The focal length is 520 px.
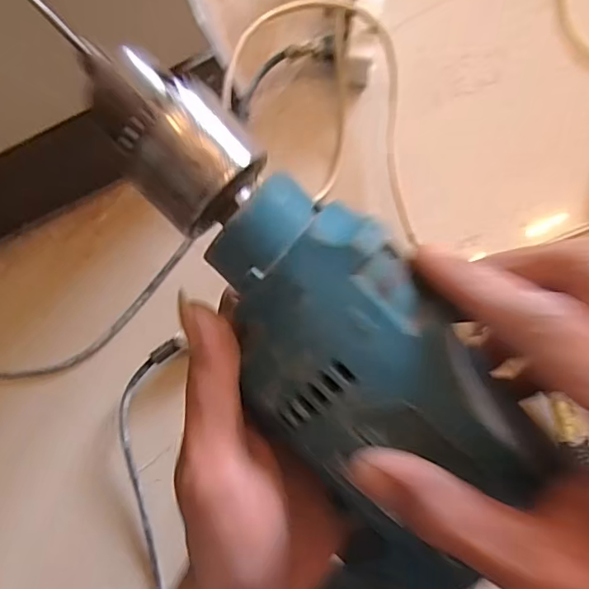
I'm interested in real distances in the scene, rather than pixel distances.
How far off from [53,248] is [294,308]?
0.44 meters

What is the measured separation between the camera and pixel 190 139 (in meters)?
0.18

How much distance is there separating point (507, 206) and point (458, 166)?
0.06 metres

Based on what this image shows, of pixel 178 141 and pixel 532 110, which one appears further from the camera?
pixel 532 110

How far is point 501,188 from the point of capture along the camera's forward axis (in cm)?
51.2

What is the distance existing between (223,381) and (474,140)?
1.391 ft

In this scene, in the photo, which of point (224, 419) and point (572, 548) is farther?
point (224, 419)

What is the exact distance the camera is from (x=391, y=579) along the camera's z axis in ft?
0.73

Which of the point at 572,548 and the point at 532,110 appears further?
the point at 532,110

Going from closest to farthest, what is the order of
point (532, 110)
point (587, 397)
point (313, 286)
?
point (587, 397) < point (313, 286) < point (532, 110)

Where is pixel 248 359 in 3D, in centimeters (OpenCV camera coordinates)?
(-1.6, 2.4, 18.7)

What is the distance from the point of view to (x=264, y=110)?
1.783 ft

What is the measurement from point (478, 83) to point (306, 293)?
1.435ft

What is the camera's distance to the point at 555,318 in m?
0.15

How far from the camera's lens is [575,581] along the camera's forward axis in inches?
5.59

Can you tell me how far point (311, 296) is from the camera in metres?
0.17

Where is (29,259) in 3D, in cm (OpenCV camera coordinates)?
(-26.6, -3.0, 54.6)

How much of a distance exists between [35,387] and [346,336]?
47.1 cm

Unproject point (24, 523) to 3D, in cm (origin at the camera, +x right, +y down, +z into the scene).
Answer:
(-29.2, 24.9, 53.8)

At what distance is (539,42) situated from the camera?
526 millimetres

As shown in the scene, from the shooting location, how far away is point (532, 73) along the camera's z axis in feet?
1.71

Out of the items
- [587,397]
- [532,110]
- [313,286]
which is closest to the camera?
[587,397]

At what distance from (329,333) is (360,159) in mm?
375
